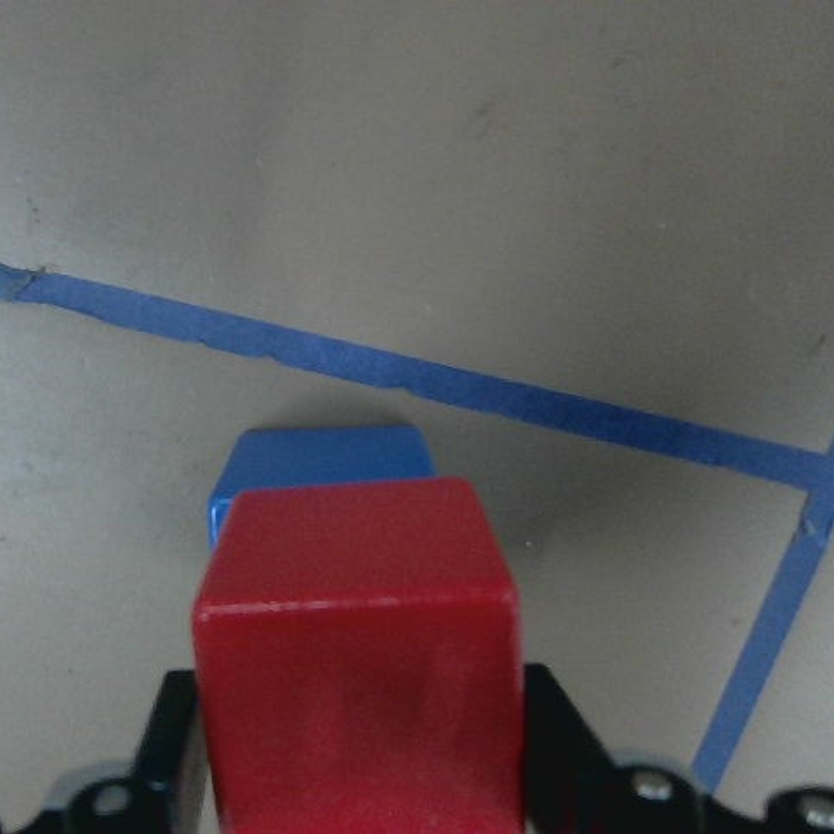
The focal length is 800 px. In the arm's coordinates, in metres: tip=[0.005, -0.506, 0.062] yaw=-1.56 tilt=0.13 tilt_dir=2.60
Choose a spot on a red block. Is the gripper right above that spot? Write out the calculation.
Red block: at (357, 650)
Going straight down, the gripper lands at: (353, 578)
Offset right in the picture ≈ 0.000 m
Offset up in the picture ≈ 0.032 m (measured parallel to the ground, though from here the point appears below the landing spot)
Picture right, in the arm's axes = (cos(yaw), sin(yaw)) = (cos(-1.56), sin(-1.56)) = (0.011, -1.000)
Picture up, in the arm's axes = (-sin(yaw), cos(yaw)) = (1.000, 0.011)
Move = offset right × picture right + offset up × picture up = 0.000 × (0.011, -1.000) + 0.032 × (1.000, 0.011) = (0.032, 0.000) m
Target = tip + move = (0.005, -0.506) + (0.032, 0.000) = (0.037, -0.506) m
Length of the move = √(0.032² + 0.000²) = 0.032 m
Lined up (within 0.02 m)? 0.032 ≥ 0.02, so no
